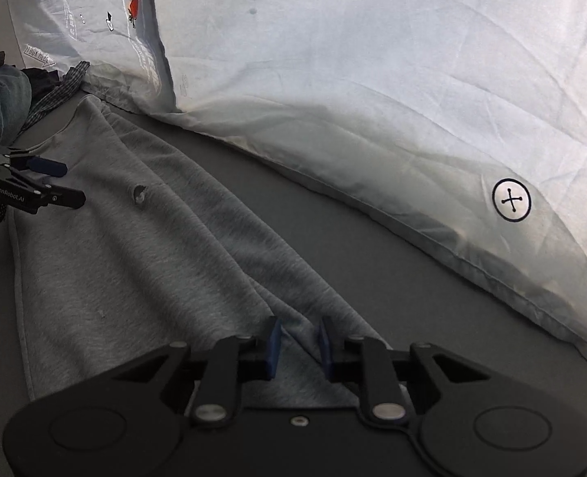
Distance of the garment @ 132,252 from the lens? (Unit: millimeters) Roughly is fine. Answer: 189 mm
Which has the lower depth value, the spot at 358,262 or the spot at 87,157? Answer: the spot at 358,262
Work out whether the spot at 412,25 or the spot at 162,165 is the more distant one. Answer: the spot at 162,165
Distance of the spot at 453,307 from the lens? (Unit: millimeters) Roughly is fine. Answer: 174 mm
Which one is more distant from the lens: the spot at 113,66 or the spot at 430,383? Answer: the spot at 113,66
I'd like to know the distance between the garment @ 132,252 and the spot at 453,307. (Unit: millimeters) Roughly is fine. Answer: 219 mm
